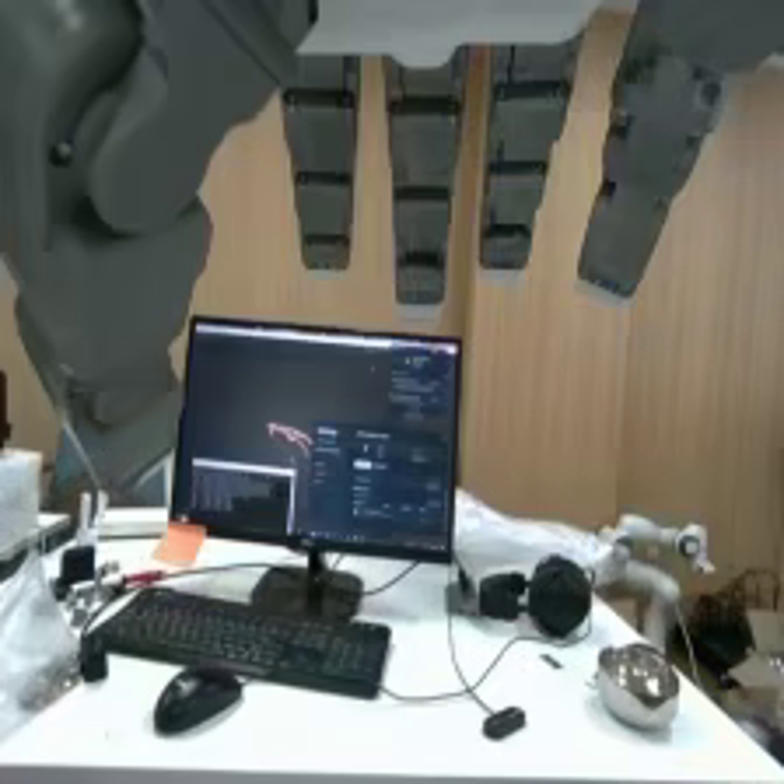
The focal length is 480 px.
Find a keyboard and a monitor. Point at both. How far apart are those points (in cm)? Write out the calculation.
Keyboard: at (162, 624), depth ≈ 73.2 cm
Monitor: at (313, 439), depth ≈ 93.3 cm
Gap in the image plane ≈ 28.1 cm
Depth gap = 93.3 - 73.2 = 20.1 cm
Straight-line distance = √(gap in the image plane² + depth gap²) = √(28.1² + 20.1²) = 34.5 cm
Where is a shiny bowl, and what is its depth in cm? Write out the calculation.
Pixel: (635, 684)
Edges: (600, 687), (677, 687)
Apparent size = 677 - 600 = 77 px
True size ≈ 9.6 cm
Depth = focal length · true size / apparent size = 480 · 9.6 / 77 = 59.8 cm
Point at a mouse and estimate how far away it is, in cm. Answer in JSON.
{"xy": [197, 694], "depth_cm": 58.2}
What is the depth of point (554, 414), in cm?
248.5
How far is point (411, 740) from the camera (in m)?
0.569
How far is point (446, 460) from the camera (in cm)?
91.9
